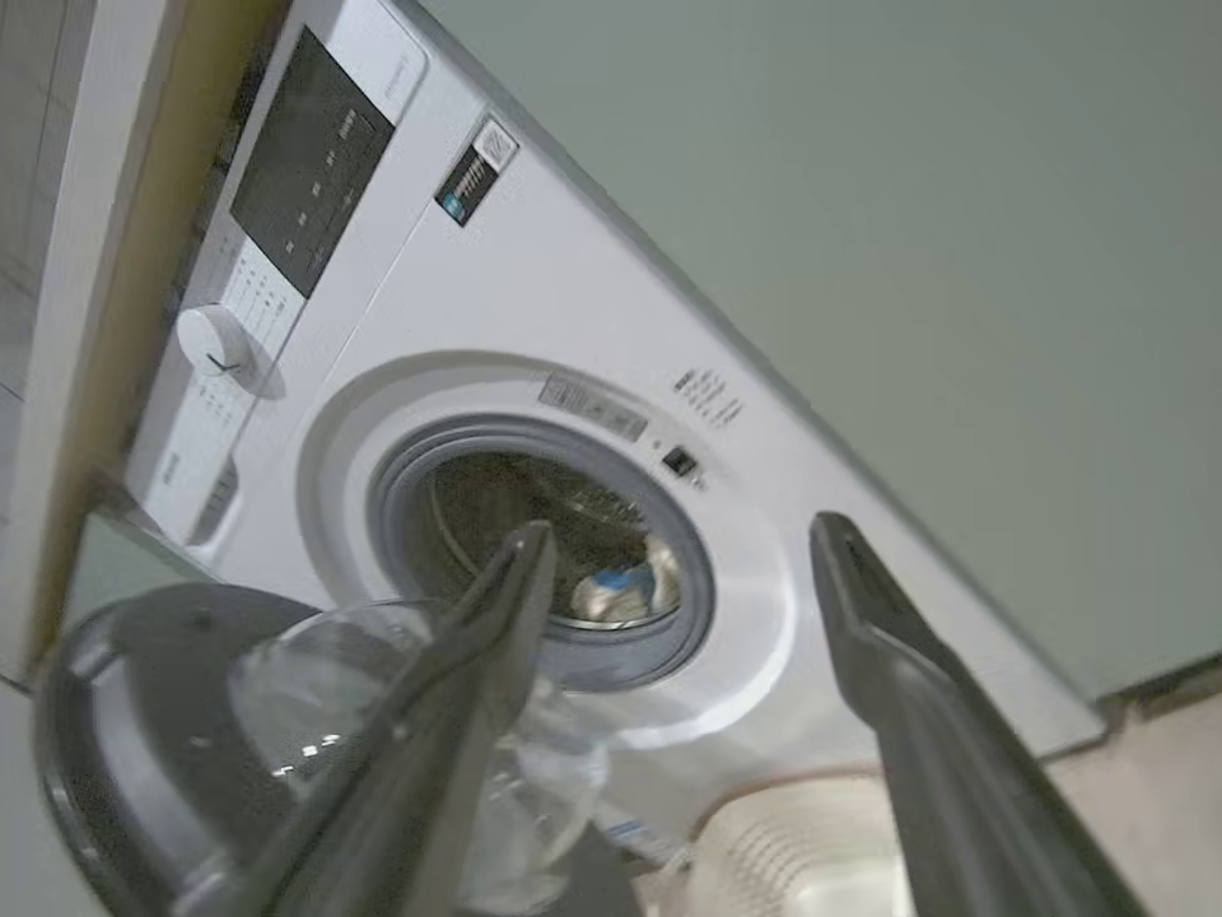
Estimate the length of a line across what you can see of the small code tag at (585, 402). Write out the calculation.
Physical size ≈ 7.8 cm
Opposite edges: (545, 385), (644, 428)
Size in the image = sqrt((644 - 545)^2 + (428 - 385)^2) = 108 px
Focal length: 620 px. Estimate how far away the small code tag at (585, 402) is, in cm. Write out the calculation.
Distance from the camera = focal length * physical size / size in the image = 620 * 7.8 / 108 = 44.8 cm
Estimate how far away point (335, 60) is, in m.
0.362
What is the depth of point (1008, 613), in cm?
47.1
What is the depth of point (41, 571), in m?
0.649
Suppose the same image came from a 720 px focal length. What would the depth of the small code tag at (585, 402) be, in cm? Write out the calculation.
Distance from the camera = focal length * physical size / size in the image = 720 * 7.8 / 108 = 52.0 cm
